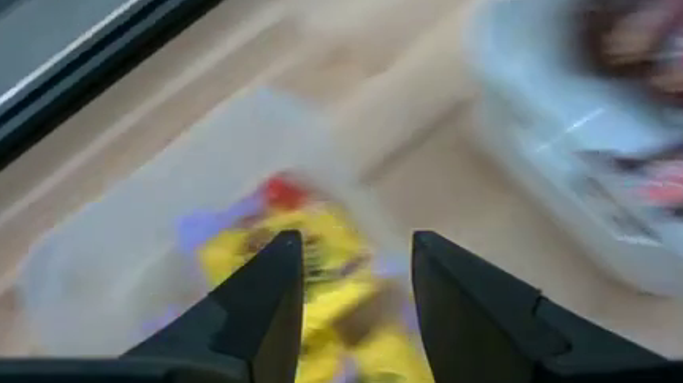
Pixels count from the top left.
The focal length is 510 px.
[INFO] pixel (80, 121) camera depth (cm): 28.0
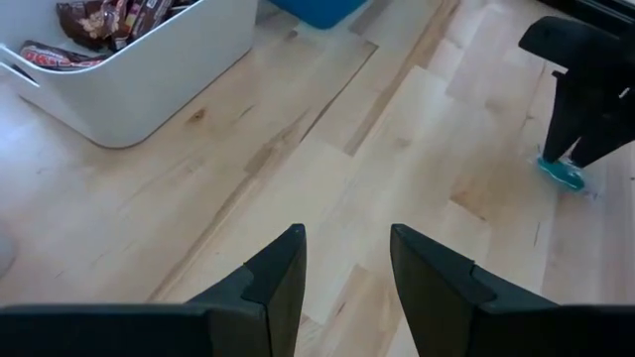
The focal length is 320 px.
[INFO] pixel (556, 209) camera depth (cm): 28.8
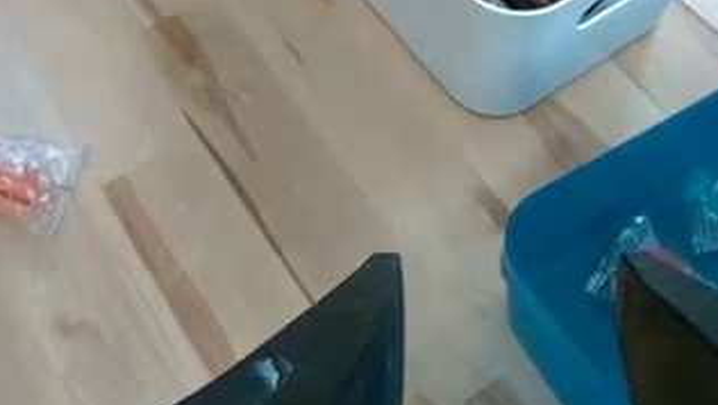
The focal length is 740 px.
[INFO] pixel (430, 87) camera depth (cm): 33.0
